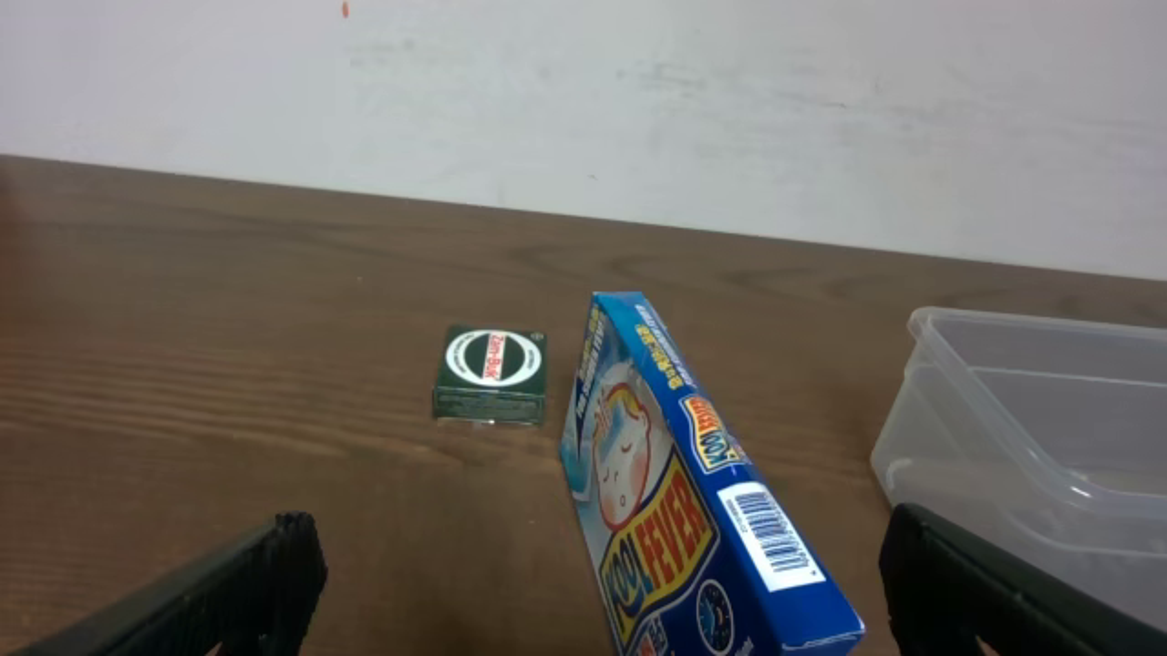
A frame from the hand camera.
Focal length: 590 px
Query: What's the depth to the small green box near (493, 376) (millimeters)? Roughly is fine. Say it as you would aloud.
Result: Three hundred thirty-seven millimetres
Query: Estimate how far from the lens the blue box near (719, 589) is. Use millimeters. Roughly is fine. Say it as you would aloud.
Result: One hundred sixty-seven millimetres
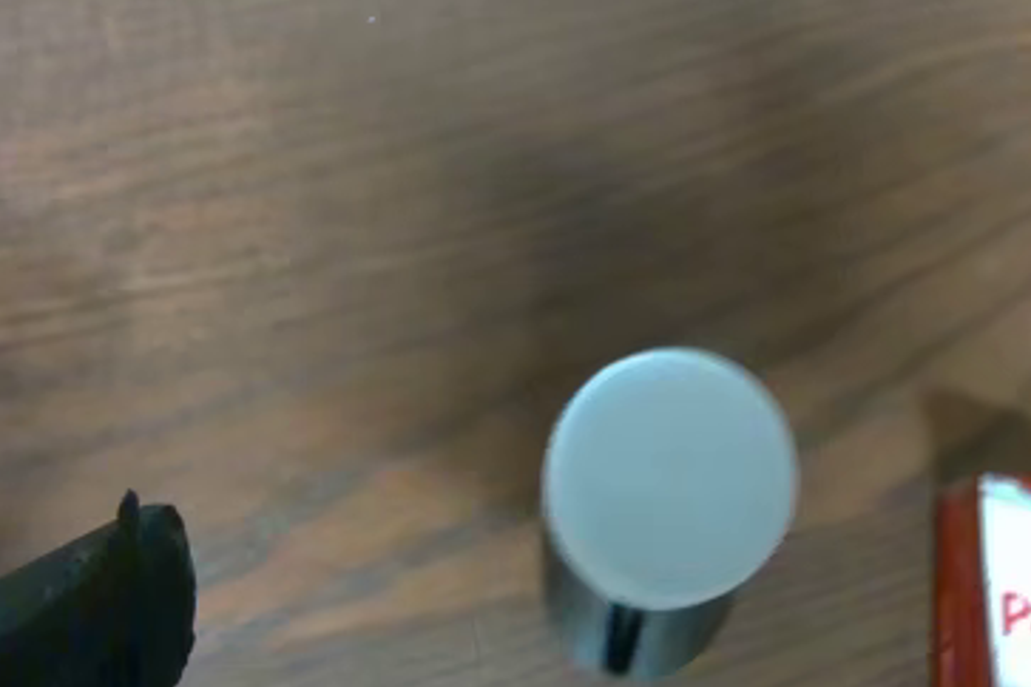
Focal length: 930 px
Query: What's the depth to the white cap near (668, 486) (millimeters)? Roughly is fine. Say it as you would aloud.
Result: One hundred seven millimetres
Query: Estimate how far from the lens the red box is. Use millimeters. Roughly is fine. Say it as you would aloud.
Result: One hundred seventy-six millimetres
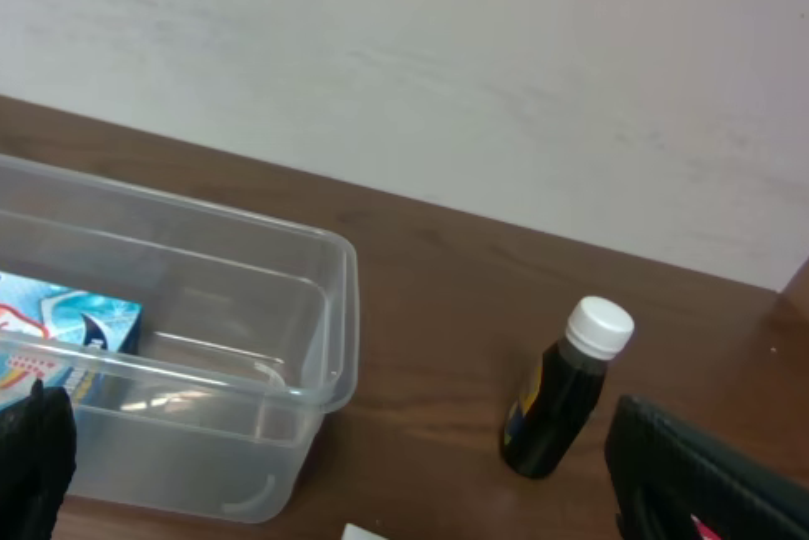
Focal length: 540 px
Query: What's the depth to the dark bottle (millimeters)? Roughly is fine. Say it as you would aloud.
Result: Two hundred ninety-eight millimetres
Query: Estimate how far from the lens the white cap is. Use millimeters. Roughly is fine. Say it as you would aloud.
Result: Two hundred seventy-eight millimetres
